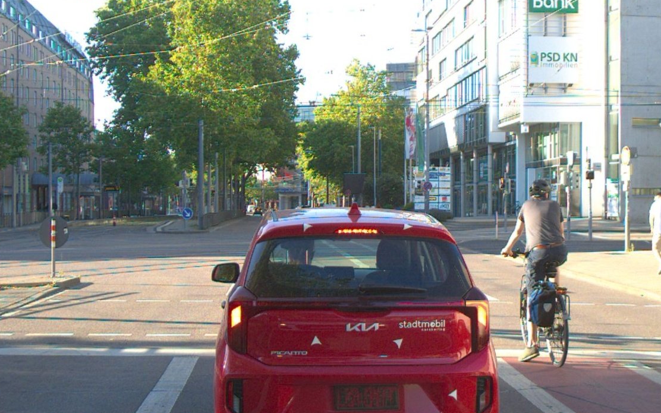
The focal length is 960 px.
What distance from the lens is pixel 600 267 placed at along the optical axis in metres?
23.0

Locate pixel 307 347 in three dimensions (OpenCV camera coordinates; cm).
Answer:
(-12, 71, 508)

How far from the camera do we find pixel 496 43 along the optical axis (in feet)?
246

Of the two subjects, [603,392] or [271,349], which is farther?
[603,392]

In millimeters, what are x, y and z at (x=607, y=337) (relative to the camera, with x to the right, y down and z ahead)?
(3367, 1510, 11521)

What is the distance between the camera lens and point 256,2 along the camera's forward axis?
80.1 meters

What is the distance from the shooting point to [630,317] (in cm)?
1361

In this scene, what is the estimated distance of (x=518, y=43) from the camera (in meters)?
66.5

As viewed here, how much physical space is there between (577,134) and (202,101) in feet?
85.5

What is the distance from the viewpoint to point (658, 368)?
931 centimetres

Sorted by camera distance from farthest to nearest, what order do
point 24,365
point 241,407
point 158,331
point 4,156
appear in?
point 4,156 → point 158,331 → point 24,365 → point 241,407

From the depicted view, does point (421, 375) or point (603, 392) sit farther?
point (603, 392)

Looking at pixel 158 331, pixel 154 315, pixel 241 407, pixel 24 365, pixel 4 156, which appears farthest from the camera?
pixel 4 156

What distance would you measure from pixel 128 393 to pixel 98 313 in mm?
5672

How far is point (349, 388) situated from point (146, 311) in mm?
9026

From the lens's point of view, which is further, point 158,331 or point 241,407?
point 158,331

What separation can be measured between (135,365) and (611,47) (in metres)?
59.3

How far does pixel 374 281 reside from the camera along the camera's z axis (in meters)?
5.17

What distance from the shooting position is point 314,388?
5.09 meters

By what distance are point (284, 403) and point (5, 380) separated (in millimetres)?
4396

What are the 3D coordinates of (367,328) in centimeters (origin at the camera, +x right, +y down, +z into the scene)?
(19, 61, 502)

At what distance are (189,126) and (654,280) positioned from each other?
4763cm

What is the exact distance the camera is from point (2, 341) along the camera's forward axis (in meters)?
10.8
